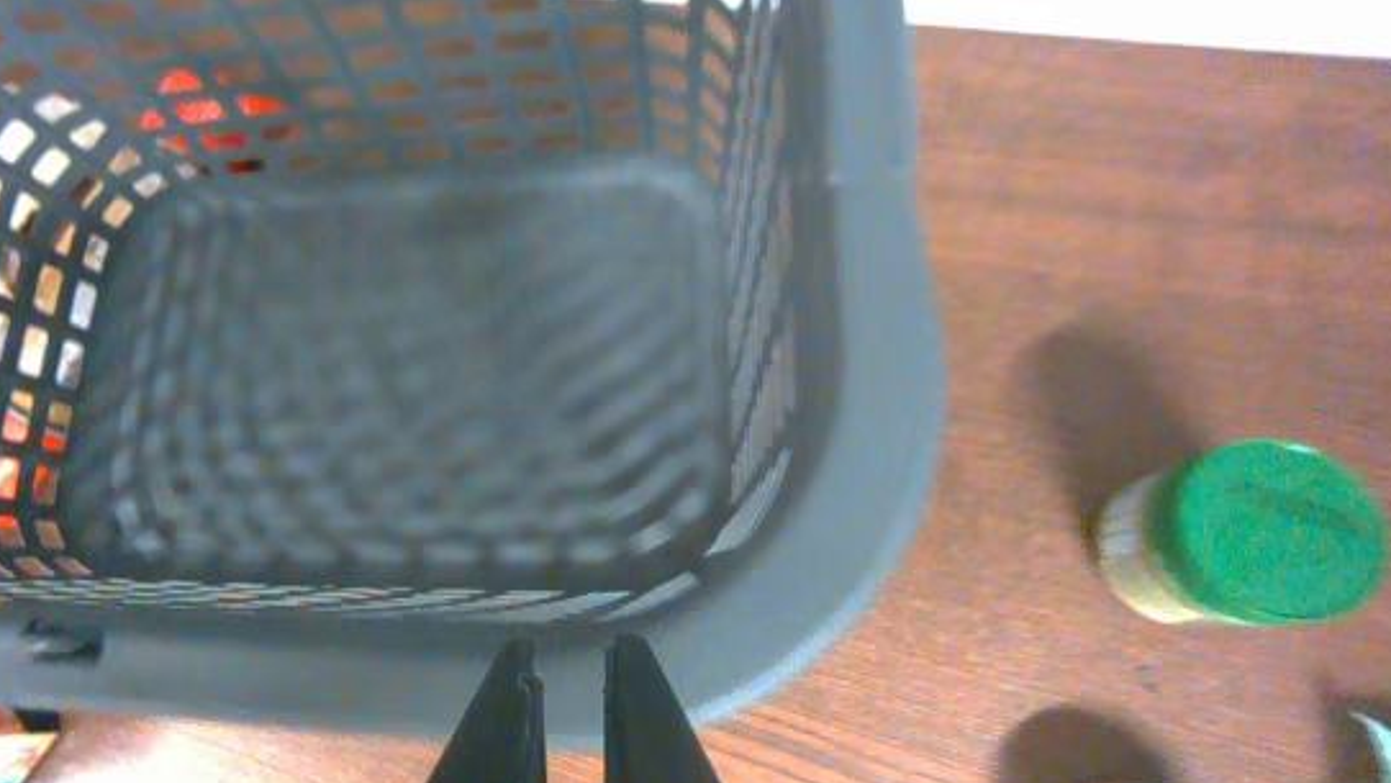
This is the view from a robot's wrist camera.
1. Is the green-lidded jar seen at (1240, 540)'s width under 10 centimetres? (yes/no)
Yes.
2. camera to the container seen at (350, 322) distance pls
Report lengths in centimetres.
It's about 46.4 centimetres away.
